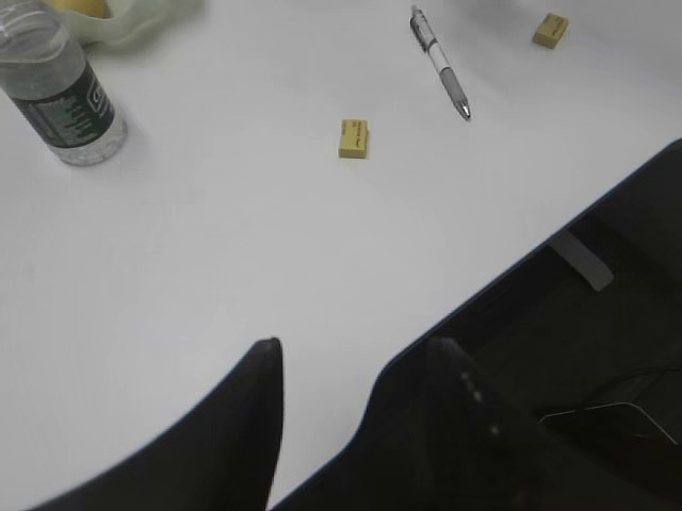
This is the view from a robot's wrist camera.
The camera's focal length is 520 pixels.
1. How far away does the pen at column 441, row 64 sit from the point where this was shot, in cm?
47.3
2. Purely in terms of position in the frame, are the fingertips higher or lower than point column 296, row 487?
higher
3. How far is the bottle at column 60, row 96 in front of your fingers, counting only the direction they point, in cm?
27.0
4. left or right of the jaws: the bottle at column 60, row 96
left
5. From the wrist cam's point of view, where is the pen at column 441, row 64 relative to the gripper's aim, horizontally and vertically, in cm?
right: 8.5; up: 4.8
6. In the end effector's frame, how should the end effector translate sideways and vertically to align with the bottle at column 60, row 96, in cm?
left: 19.6; up: 3.3
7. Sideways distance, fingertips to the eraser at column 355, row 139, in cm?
right: 0.7
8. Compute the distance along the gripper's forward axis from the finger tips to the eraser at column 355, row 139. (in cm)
31.6
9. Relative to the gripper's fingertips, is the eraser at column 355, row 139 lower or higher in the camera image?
higher
